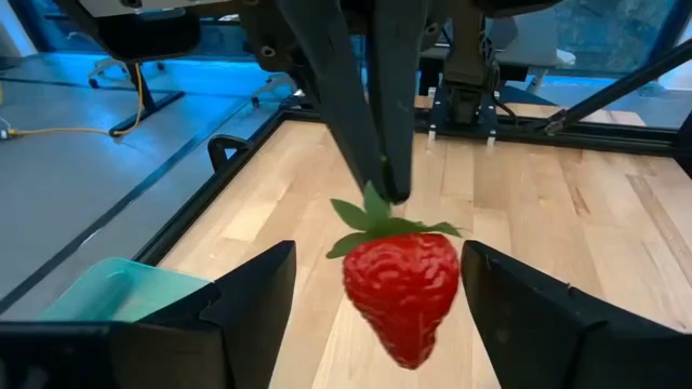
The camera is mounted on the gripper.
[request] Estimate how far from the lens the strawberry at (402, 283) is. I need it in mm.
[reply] About 91 millimeters.
